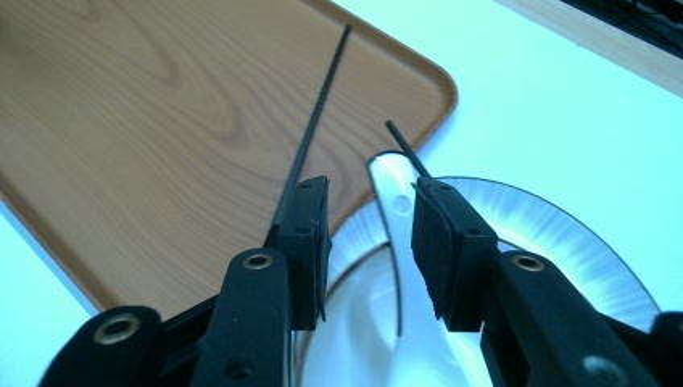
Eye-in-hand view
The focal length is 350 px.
How far away from the viewer does the white spoon sit? In meters, please. Leave out the unit. Write "NOT_FOUND" for anything that's not in the picture.
Answer:
0.127
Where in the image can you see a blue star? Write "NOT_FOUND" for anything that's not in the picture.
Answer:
NOT_FOUND
